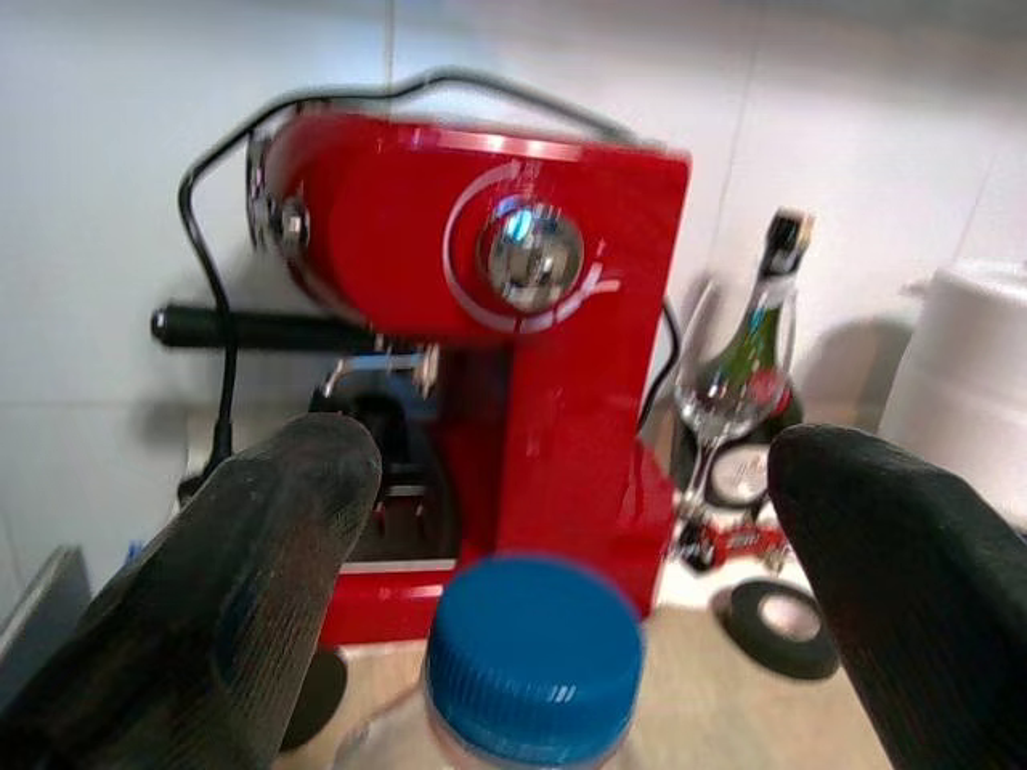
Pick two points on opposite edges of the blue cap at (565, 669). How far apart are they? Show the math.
Real size ≈ 3.2 cm
Edges: (429, 642), (640, 684)
Size in the image = √((640 - 429)² + (684 - 642)²) = 215 px
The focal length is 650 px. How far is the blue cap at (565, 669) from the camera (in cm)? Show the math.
Depth = focal length × real size / size in the image = 650 × 3.2 / 215 = 9.7 cm
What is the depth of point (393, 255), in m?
0.29
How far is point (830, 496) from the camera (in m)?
0.09
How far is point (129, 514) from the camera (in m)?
0.54
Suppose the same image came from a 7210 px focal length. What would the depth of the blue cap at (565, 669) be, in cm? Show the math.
Depth = focal length × real size / size in the image = 7210 × 3.2 / 215 = 107.3 cm
